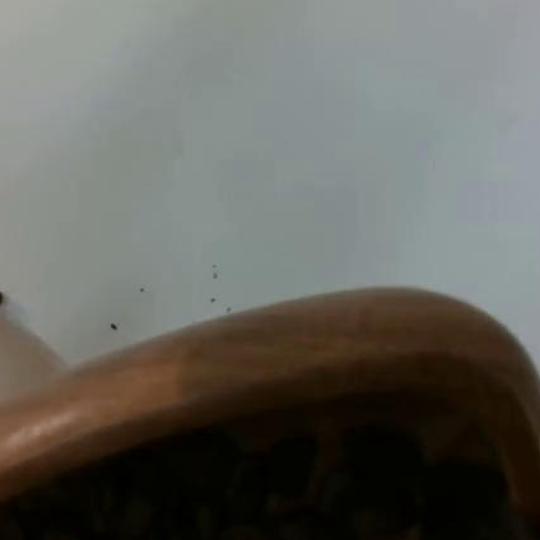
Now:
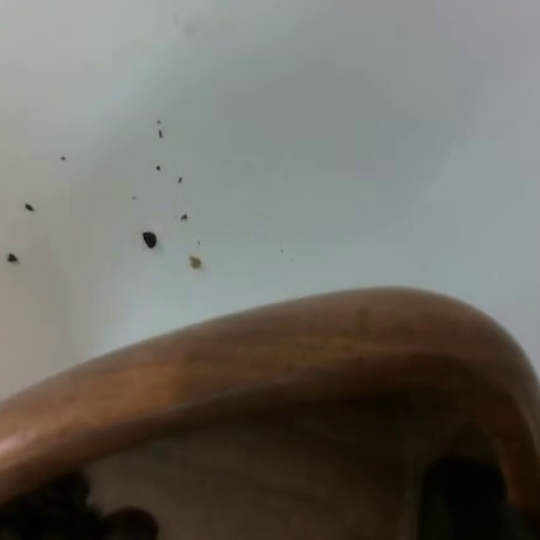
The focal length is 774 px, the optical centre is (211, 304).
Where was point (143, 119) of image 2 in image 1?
[207, 262]
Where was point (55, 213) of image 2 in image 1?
[139, 328]
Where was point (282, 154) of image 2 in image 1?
[306, 292]
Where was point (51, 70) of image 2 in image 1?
[142, 224]
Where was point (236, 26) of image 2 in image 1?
[274, 201]
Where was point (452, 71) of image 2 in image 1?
[419, 242]
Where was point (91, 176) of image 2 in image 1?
[167, 301]
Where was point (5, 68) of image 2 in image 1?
[108, 220]
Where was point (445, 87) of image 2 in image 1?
[415, 252]
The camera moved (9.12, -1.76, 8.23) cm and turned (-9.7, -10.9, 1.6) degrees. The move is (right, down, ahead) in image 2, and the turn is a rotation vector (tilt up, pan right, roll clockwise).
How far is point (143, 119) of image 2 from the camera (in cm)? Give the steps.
In image 1: (207, 262)
Lens distortion: small
With the camera's turn undone = (207, 262) rotated by (9.7, 10.9, -1.6) degrees = (355, 124)
Disparity in x = 355 - 143 = 212 px
Pixels from centre = 355 - 211 = 144 px
Depth = (focal length * move right - pixels from centre * move ahead) / disparity = (774 * 9.12 - 144 * 8.23) / 212 = (7058.88 - 1185.12) / 212 = 5873.76 / 212 = 27.7 cm
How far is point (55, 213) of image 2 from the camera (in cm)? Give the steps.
In image 1: (139, 328)
Lens distortion: small
With the camera's turn undone = (139, 328) rotated by (9.7, 10.9, -1.6) degrees = (286, 196)
Disparity in x = 286 - 55 = 231 px
Pixels from centre = 286 - 211 = 75 px
Depth = (focal length * move right - pixels from centre * move ahead) / disparity = (774 * 9.12 - 75 * 8.23) / 231 = (7058.88 - 617.25) / 231 = 6441.63 / 231 = 27.9 cm
